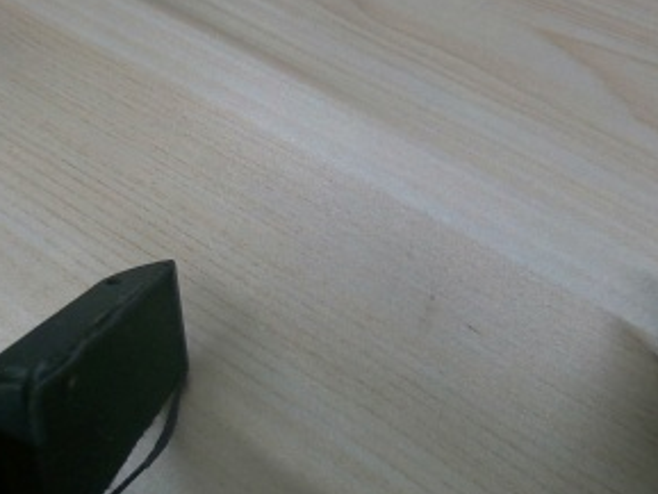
the spot at pixel (233,190) or the spot at pixel (333,417) in front: the spot at pixel (333,417)
est. distance the spot at pixel (333,417) to the spot at pixel (10,299): 7.4cm
Euclidean distance the spot at pixel (233,190) to the spot at pixel (235,221): 0.9cm
depth reading for the spot at pixel (235,221): 11.6cm
straight-line distance the spot at pixel (5,176) to the spot at pixel (265,101): 6.5cm
farther one between the spot at pixel (10,299) and the spot at pixel (413,51): the spot at pixel (413,51)
the spot at pixel (5,176) z distance from camera: 12.8cm
